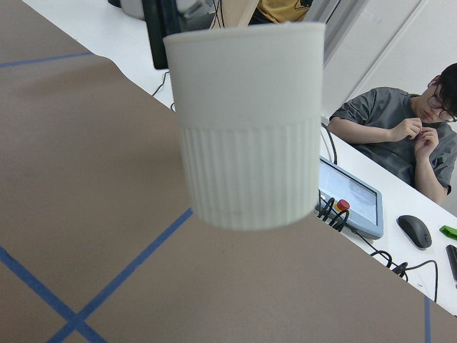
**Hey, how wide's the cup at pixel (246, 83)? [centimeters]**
4.9 cm

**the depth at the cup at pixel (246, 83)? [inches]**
3.8 in

